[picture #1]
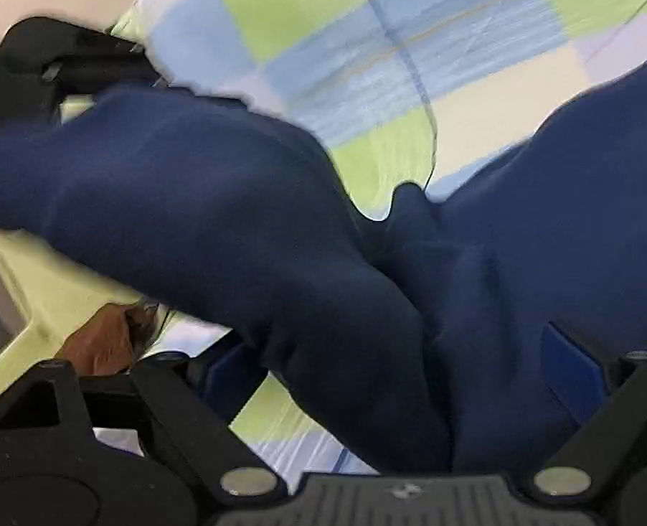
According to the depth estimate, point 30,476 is 58mm from the camera.
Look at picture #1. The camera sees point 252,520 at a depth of 54mm.
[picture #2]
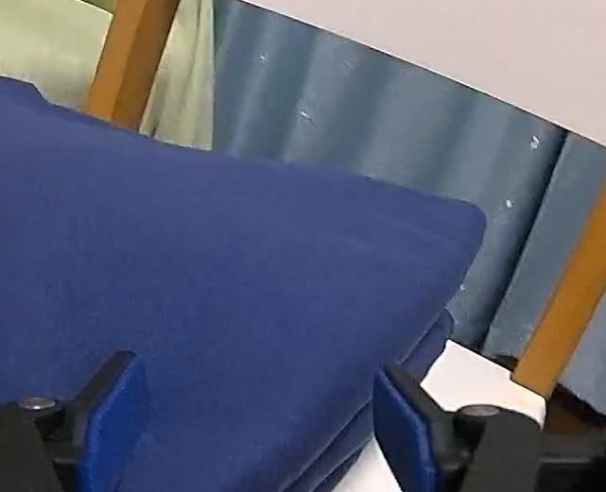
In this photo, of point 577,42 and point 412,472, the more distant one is point 577,42.
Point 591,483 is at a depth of 90mm.
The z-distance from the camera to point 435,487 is 99mm.
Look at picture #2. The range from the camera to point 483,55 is 413mm.
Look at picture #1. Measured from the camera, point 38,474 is 59mm away.
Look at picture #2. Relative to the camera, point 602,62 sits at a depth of 395mm.
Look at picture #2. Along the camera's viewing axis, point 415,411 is 113mm out.
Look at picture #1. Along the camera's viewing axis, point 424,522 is 52mm out.
